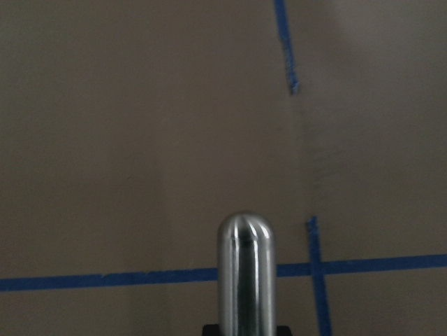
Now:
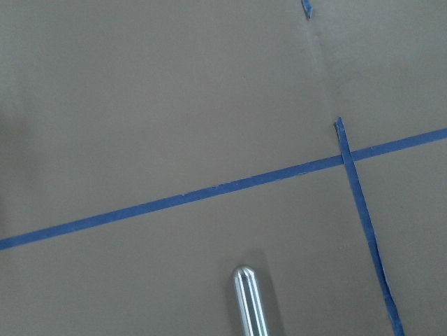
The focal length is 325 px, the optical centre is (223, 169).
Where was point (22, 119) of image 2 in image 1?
out of view
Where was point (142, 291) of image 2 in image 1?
out of view
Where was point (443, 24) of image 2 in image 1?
out of view
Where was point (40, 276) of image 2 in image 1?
out of view
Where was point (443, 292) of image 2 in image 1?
out of view
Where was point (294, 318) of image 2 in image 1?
out of view
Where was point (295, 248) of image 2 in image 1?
out of view
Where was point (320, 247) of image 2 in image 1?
out of view
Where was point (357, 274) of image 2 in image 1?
out of view
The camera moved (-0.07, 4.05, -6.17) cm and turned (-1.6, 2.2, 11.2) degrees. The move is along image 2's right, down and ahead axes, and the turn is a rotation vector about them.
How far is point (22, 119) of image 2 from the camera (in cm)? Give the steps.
Match in image 1: out of view, so can't triangulate
Depth ≈ 31.3 cm
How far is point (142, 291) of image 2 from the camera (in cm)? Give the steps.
Match in image 1: out of view, so can't triangulate
Depth ≈ 30.0 cm
